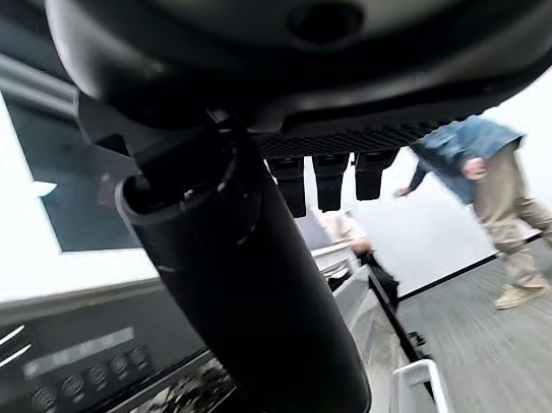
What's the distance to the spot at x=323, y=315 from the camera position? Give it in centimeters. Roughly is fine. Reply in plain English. The camera is separated from the spot at x=323, y=315 by 8 centimeters.
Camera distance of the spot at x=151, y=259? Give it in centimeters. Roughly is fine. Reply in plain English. From the lens, the spot at x=151, y=259 is about 6 centimeters away.
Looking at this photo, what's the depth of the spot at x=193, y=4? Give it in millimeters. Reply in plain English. From the viewpoint of this photo, the spot at x=193, y=4 is 44 millimeters away.
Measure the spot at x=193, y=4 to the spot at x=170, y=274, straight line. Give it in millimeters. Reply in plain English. The distance from the spot at x=193, y=4 to the spot at x=170, y=274 is 49 millimeters.
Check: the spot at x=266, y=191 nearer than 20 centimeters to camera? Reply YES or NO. YES
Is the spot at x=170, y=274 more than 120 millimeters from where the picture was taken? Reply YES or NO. NO
